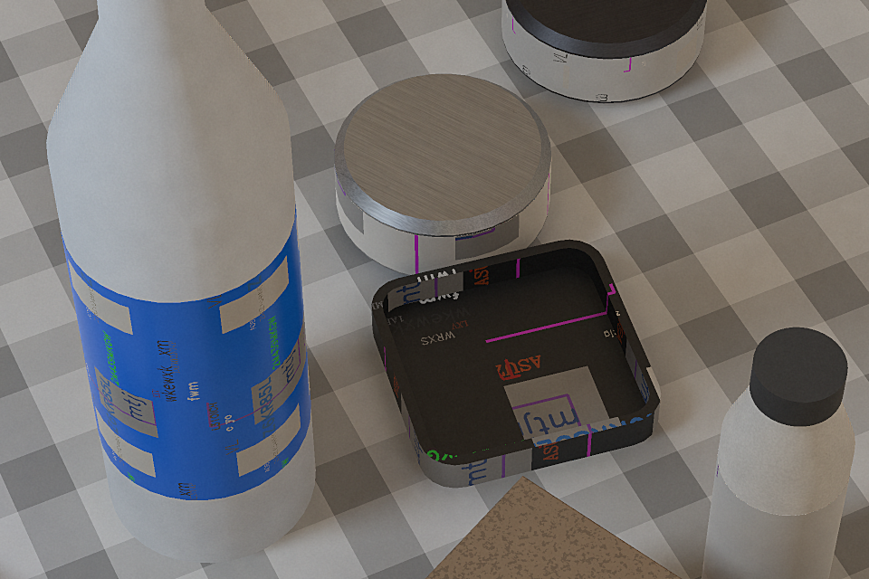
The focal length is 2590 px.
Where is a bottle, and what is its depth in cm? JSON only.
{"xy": [782, 464], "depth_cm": 83.2}
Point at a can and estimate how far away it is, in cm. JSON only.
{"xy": [442, 173], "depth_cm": 100.0}
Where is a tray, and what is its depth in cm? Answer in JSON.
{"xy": [514, 363], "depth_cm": 98.2}
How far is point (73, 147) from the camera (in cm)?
78.7
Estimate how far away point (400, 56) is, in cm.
108.8
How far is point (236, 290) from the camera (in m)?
0.82
